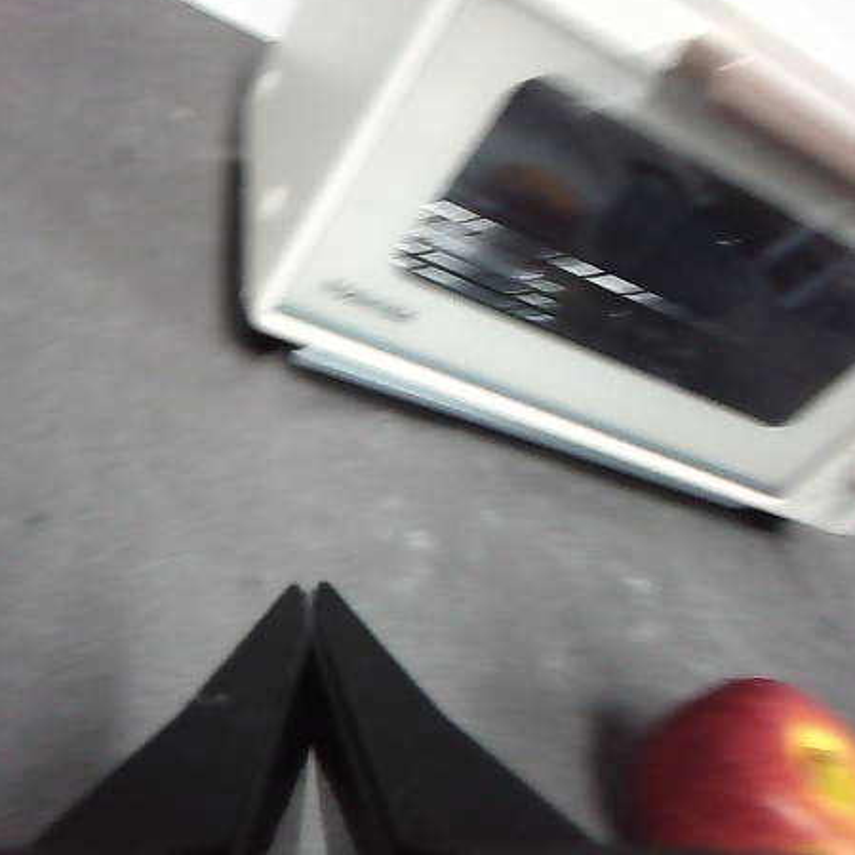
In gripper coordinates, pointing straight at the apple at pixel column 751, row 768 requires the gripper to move down.
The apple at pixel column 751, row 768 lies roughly 21.0 cm from the fingertips.
